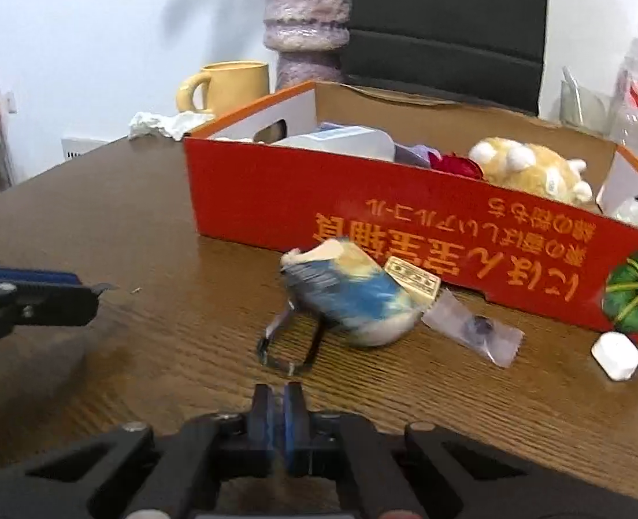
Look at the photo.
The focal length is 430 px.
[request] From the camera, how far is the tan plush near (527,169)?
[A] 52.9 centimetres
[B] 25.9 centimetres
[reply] B
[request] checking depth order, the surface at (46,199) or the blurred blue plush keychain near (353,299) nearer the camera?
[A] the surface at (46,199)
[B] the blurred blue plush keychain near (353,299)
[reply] B
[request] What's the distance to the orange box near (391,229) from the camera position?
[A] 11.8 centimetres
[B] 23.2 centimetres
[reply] B
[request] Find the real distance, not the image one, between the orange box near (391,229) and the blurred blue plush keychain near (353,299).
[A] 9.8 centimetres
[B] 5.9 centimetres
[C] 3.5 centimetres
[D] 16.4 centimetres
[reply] B
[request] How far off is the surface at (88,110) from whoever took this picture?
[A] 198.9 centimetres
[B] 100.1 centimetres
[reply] B
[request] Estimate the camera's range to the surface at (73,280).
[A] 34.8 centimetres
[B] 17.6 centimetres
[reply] B
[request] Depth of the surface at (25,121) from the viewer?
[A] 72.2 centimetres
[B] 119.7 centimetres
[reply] B
